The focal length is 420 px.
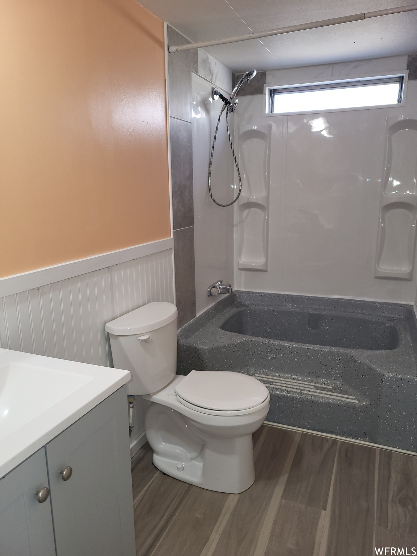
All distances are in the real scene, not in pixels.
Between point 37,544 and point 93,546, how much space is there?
0.81 ft

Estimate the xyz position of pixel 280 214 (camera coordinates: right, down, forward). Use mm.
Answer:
(571, -502, 3293)

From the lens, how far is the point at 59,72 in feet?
4.88

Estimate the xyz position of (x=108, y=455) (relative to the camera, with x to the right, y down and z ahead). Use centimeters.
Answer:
(-27, 49, 114)

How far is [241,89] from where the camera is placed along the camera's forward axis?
3.17 m

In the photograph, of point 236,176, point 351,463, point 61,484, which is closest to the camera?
point 61,484

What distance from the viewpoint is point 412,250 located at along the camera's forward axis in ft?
9.93

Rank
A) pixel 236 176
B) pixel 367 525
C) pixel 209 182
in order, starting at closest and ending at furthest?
pixel 367 525 → pixel 209 182 → pixel 236 176

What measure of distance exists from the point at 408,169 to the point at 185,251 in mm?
1698

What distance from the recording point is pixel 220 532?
165cm

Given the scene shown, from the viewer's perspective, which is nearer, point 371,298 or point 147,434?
point 147,434

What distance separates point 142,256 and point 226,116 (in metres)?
1.42

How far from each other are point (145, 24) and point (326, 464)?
89.8 inches

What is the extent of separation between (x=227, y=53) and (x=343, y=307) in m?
1.93

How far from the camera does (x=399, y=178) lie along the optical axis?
9.70 ft

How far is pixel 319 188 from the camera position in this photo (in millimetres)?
3146

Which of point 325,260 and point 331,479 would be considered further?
point 325,260

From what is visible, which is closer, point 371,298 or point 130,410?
point 130,410

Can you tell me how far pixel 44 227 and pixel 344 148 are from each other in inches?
91.9

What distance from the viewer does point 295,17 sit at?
211 centimetres

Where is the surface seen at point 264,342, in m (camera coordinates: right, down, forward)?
(0.33, 0.38, 2.43)

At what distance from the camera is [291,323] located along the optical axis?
3137 mm

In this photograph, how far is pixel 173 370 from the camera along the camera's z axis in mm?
2053
